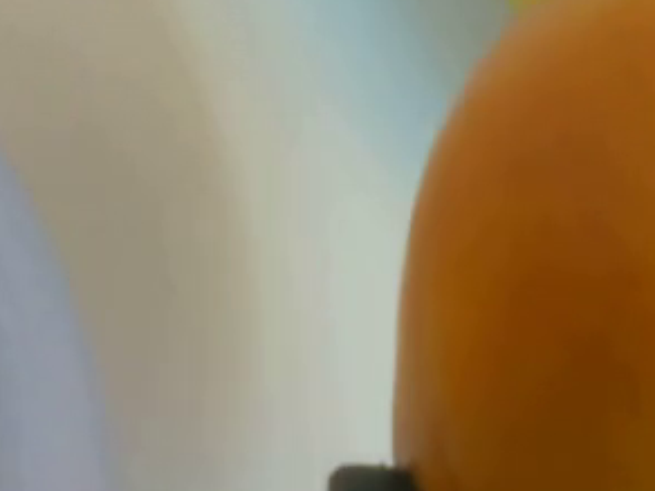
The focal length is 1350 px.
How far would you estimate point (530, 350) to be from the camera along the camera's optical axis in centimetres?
9.3

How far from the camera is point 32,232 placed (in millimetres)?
186

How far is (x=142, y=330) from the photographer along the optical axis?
0.19m

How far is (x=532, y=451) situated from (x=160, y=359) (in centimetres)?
10.8

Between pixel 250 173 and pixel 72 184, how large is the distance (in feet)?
0.08

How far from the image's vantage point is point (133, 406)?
19.3 centimetres

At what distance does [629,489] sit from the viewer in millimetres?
86

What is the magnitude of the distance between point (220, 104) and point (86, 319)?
0.04 metres

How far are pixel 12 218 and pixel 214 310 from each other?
0.03m

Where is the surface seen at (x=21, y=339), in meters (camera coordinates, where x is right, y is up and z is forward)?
(-0.043, -0.013, 0.187)

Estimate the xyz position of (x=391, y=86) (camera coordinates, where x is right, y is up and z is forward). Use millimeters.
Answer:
(9, 22, 189)

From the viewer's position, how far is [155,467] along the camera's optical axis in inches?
7.66

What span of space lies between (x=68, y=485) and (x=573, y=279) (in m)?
0.12

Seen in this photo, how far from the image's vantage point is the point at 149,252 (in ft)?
0.62

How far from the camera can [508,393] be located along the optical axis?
93mm

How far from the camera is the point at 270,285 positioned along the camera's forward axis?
0.19m

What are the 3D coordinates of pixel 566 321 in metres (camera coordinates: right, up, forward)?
(0.016, -0.005, 0.091)

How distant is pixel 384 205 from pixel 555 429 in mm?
104
